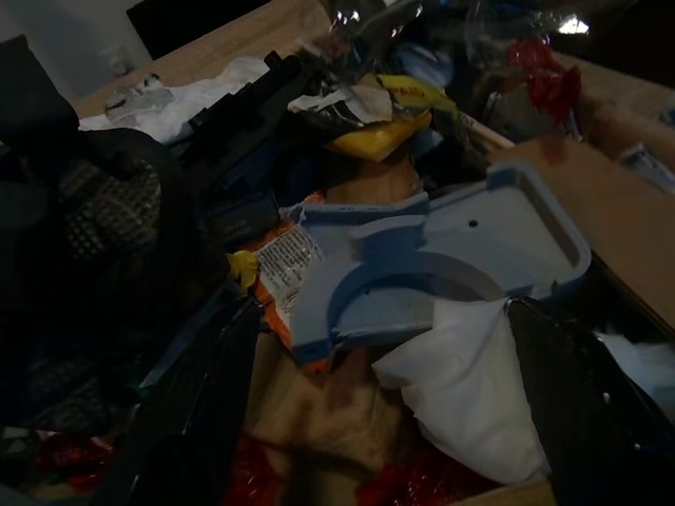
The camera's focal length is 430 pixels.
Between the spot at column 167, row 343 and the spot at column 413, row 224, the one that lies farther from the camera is the spot at column 167, row 343.
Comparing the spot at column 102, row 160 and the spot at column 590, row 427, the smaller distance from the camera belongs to the spot at column 590, row 427.
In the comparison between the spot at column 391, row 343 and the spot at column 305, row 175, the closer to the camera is the spot at column 391, row 343.
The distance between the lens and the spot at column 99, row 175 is 14 cm.
